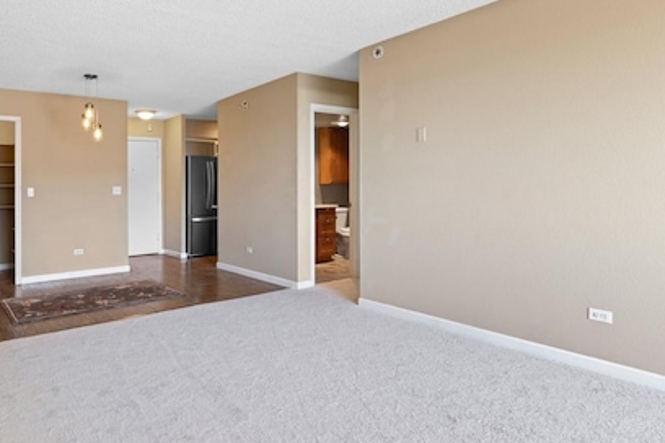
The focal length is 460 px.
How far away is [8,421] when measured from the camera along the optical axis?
7.55 ft

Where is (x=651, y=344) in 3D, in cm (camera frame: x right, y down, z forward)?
(190, 73, 313)

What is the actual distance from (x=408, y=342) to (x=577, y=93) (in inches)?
84.9

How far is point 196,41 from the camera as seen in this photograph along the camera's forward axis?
162 inches

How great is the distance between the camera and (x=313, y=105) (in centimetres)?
560

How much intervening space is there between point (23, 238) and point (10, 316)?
201 centimetres

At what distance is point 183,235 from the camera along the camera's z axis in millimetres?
7913

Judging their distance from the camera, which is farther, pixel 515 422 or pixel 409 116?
pixel 409 116

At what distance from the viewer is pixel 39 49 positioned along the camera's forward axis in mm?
4081

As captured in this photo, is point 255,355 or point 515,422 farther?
point 255,355

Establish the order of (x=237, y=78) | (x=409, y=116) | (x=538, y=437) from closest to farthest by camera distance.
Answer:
1. (x=538, y=437)
2. (x=409, y=116)
3. (x=237, y=78)

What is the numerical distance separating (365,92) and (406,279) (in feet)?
6.20

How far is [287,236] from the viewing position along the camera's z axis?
5.69m

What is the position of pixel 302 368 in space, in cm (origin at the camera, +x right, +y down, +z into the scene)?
(-22, 99, 318)

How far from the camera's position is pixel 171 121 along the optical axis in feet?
26.7

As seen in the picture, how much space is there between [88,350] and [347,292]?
2.93 m

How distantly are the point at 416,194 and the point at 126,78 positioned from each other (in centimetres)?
373

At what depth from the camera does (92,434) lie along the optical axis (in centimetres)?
223

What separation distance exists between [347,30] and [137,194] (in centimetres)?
558

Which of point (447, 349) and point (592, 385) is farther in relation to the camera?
point (447, 349)

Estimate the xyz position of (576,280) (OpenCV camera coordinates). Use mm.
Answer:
(1614, 391, 3407)

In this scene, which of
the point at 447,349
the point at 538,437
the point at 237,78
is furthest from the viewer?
the point at 237,78

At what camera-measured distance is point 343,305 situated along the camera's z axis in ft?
16.1
